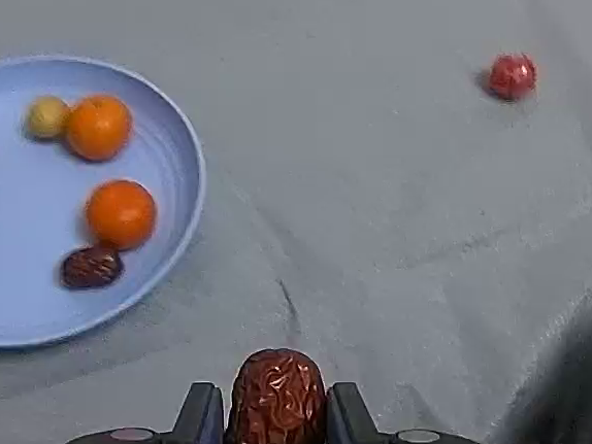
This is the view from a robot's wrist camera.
Q: Gust hitting the orange fruit @ (120,209) on its centre-facing side: would it move left or right in the photo?
(A) right
(B) left
A: (B) left
Q: Scanning sideways across the image, starting from which edge, left or right, would the orange fruit @ (120,209) turn up later?
(A) right
(B) left
A: (A) right
